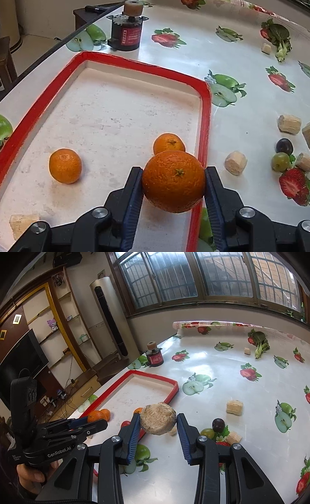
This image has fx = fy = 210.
Camera-to-round orange tangerine @ column 174, row 182 range? In millimeters, please.
104
What depth does the camera see the red-rimmed white tray @ column 204, row 113 at? In millimeters, please.
273
Relative to the camera, is the point at column 218, row 151 nearer than the point at column 210, row 18?
Yes
How far from the round orange tangerine @ column 174, row 182 is the red-rimmed white tray @ column 204, row 113? In millimeters, please.
183
